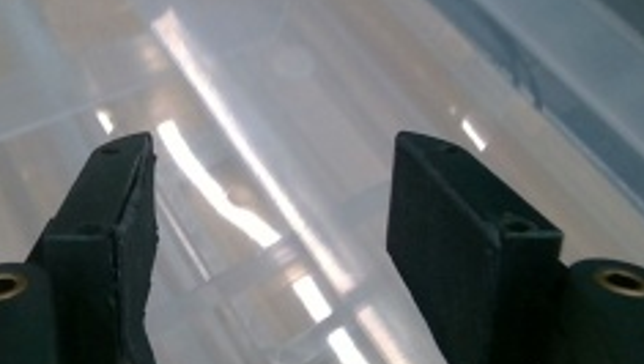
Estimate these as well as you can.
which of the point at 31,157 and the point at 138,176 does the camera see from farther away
The point at 31,157.
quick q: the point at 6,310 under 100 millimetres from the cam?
Yes.
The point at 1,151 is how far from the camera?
Approximately 294 millimetres.
